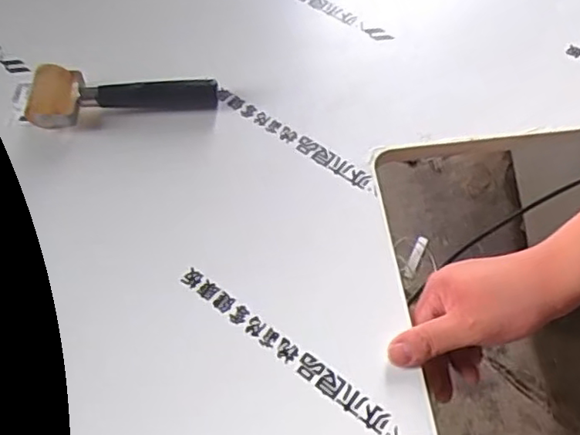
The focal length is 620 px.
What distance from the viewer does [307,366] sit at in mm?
457

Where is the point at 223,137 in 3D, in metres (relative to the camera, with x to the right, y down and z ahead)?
(-0.062, -0.074, 0.572)

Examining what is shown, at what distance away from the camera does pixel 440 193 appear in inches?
59.60

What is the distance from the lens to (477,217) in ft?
4.97

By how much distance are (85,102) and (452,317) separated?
14.66 inches

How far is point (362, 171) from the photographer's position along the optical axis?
54.7 cm

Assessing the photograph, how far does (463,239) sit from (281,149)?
1.03 meters

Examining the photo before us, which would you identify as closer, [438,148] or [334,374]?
[334,374]

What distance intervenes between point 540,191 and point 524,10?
1.394 ft

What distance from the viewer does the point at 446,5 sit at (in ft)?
2.24

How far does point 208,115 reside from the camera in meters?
0.58

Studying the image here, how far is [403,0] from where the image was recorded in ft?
2.25

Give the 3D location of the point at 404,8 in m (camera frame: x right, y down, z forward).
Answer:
(0.126, -0.229, 0.676)

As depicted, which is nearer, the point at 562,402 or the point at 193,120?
the point at 193,120

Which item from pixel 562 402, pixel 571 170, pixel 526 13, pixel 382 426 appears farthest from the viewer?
pixel 562 402

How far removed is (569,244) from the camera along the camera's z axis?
424 millimetres

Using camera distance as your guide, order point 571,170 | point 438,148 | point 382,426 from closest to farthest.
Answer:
1. point 382,426
2. point 438,148
3. point 571,170

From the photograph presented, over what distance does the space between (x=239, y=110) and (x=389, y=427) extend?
0.31 metres

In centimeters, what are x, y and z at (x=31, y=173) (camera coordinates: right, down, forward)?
(-23.6, -4.0, 56.2)

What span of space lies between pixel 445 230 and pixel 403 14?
90.2cm

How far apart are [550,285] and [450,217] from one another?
1.10 m

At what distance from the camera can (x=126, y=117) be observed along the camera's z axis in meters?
0.57
